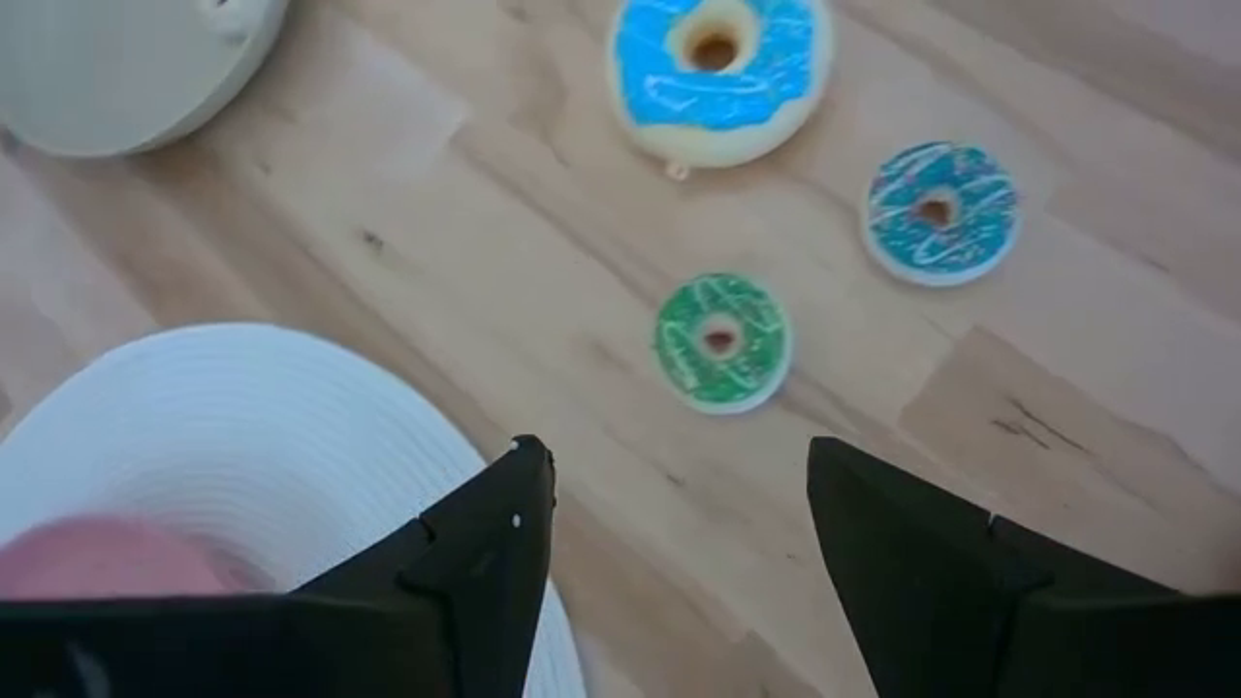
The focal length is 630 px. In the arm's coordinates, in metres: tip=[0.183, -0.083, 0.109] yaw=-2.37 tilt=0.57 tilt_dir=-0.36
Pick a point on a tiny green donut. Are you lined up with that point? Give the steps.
Tiny green donut: at (722, 328)
Spot straight below the gripper: (741, 455)
Offset right in the image ≈ -0.005 m
Offset up in the image ≈ 0.044 m
Image right, in the arm's axes = (cos(yaw), sin(yaw)) = (cos(-2.37), sin(-2.37)) = (-0.717, -0.697)
Image up, in the arm's axes = (-sin(yaw), cos(yaw)) = (0.697, -0.717)
Move = offset right × image right + offset up × image up = -0.005 × (-0.717, -0.697) + 0.044 × (0.697, -0.717) = (0.034, -0.028) m
Target = tip + move = (0.183, -0.083) + (0.034, -0.028) = (0.217, -0.111) m
Length of the move = √(0.034² + (-0.028)²) = 0.044 m
Lined up (within 0.02 m)? 0.044 ≥ 0.02, so no
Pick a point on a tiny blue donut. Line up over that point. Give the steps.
Tiny blue donut: at (941, 212)
Spot straight below the gripper: (741, 455)
Offset right in the image ≈ 0.068 m
Offset up in the image ≈ 0.079 m
Image right, in the arm's axes = (cos(yaw), sin(yaw)) = (cos(-2.37), sin(-2.37)) = (-0.717, -0.697)
Image up, in the arm's axes = (-sin(yaw), cos(yaw)) = (0.697, -0.717)
Move = offset right × image right + offset up × image up = 0.068 × (-0.717, -0.697) + 0.079 × (0.697, -0.717) = (0.006, -0.104) m
Target = tip + move = (0.183, -0.083) + (0.006, -0.104) = (0.189, -0.187) m
Length of the move = √(0.006² + (-0.104)²) = 0.104 m
Lined up before the move (within 0.02 m)? 0.104 ≥ 0.02, so no
